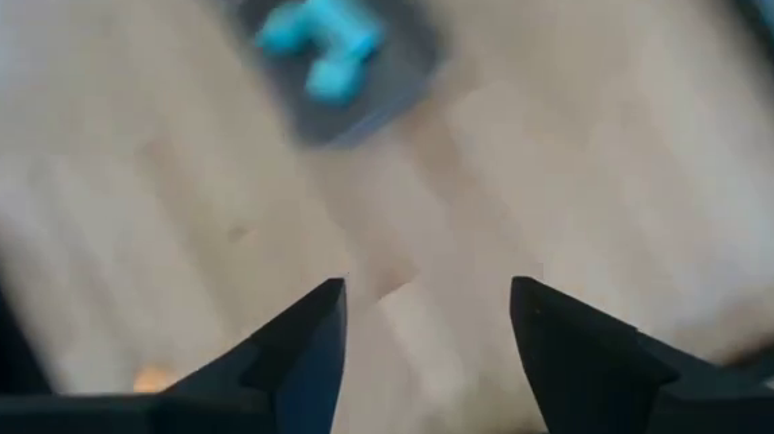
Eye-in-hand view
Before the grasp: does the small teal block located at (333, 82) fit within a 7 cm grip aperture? yes
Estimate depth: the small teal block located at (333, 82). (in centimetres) Estimated at 38.2 cm.
